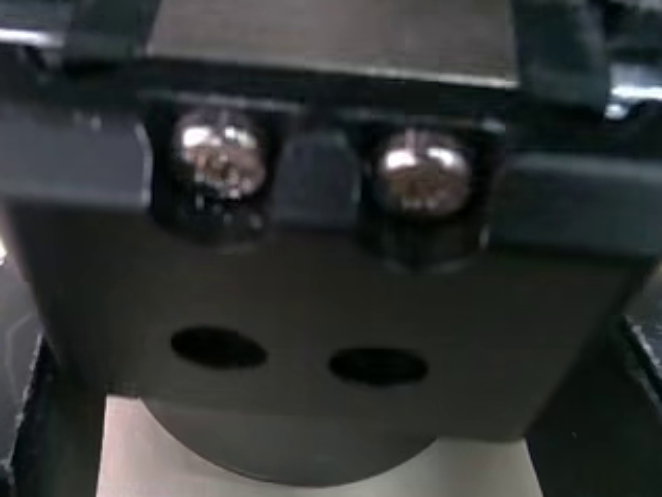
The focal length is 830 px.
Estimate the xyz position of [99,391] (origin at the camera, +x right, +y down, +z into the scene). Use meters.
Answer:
(-0.016, 0.010, 0.057)

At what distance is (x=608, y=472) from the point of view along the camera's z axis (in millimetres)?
72

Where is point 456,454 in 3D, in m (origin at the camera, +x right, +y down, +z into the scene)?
(0.014, 0.023, 0.098)

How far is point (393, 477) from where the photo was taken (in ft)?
0.32

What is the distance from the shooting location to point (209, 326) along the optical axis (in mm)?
53

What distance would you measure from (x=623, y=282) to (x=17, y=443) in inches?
1.65

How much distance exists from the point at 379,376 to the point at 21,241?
0.03 metres

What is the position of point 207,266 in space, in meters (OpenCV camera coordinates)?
(-0.007, 0.001, 0.049)

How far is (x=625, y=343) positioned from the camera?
70 mm

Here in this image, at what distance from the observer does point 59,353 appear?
0.176ft

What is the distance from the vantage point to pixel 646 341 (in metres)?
0.07

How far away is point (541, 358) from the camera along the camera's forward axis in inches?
2.13

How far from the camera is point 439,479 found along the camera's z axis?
96mm

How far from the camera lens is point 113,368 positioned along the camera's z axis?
0.179ft
